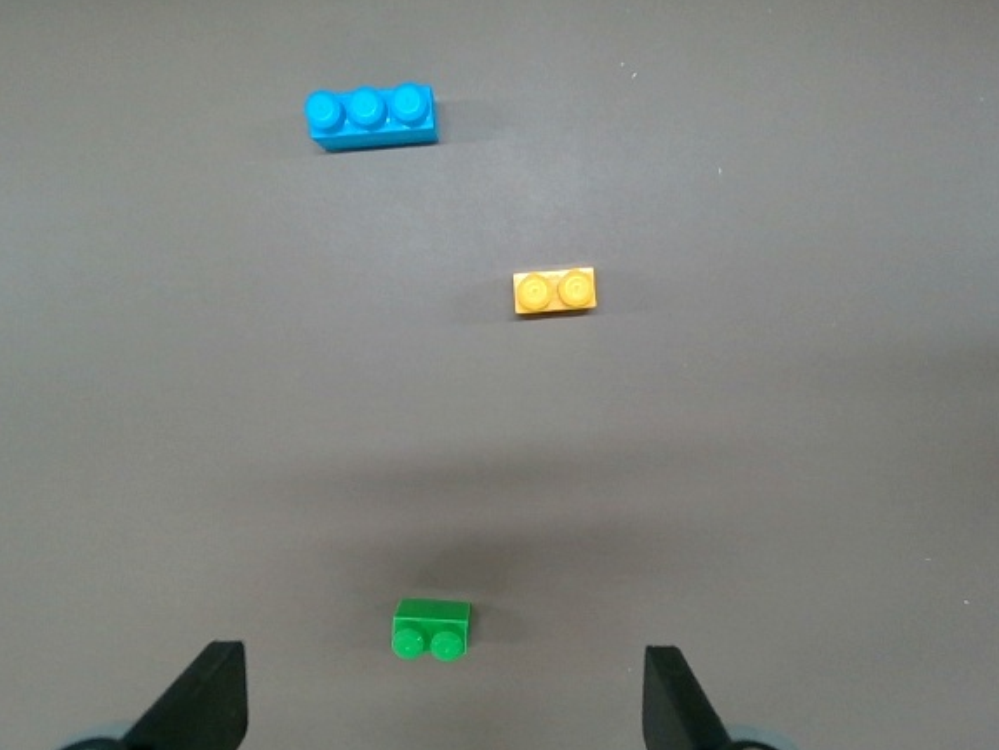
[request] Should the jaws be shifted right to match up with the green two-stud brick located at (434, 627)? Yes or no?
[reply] No
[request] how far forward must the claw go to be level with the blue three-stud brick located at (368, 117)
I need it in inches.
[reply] Approx. 14.0 inches.
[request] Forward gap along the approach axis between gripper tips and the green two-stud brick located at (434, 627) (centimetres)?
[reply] Still 39.4 centimetres.
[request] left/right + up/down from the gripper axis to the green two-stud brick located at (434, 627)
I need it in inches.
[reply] You'd move 1.5 inches to the left and 6.4 inches down.
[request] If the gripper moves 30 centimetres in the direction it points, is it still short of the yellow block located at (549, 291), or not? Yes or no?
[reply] Yes
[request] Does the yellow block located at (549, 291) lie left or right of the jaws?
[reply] Going by the photo, right.
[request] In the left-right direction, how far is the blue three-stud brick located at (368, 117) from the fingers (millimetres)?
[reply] Close to 81 millimetres to the left.
